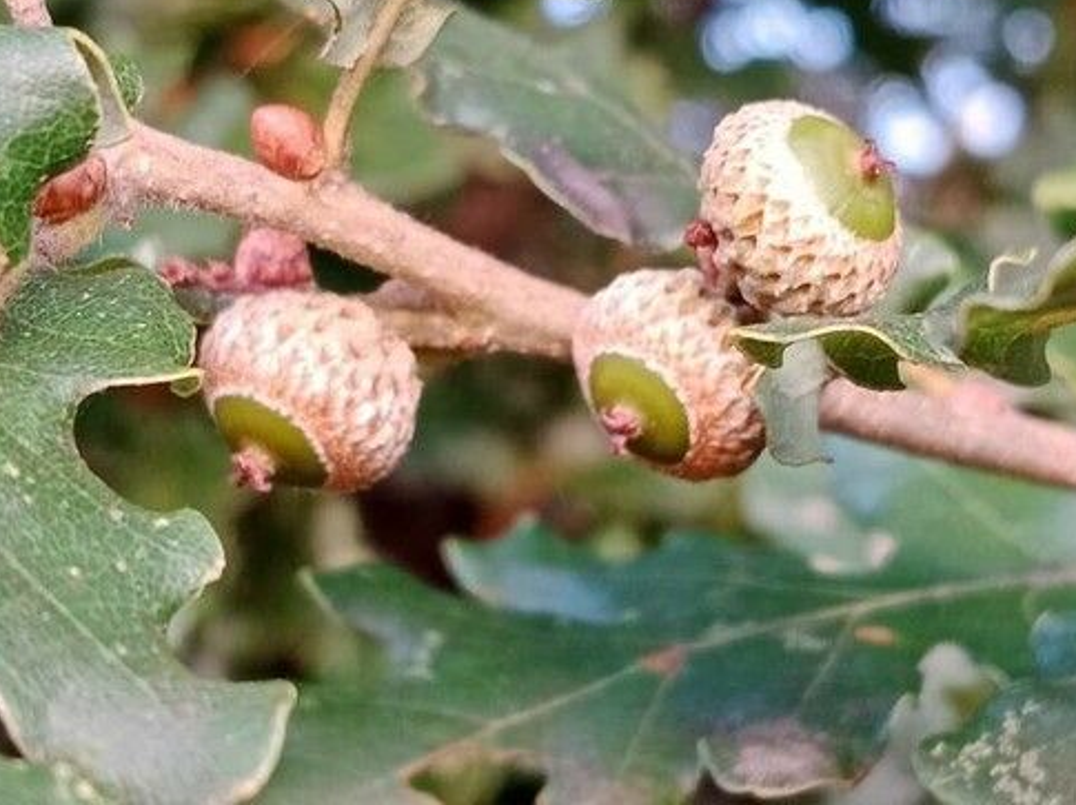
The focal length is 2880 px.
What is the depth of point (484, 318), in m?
0.198
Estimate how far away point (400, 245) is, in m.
0.194
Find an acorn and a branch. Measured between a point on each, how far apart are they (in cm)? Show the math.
Acorn: at (309, 391), depth ≈ 18.5 cm
Branch: at (549, 320), depth ≈ 19.9 cm
Gap in the image plane ≈ 1.5 cm
Depth gap = 19.9 − 18.5 = 1.4 cm
Distance = √(gap in the image plane² + depth gap²) = √(1.5² + 1.4²) = 2.1 cm
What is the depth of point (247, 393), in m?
0.186
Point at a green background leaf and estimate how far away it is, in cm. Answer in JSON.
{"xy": [688, 644], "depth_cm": 23.0}
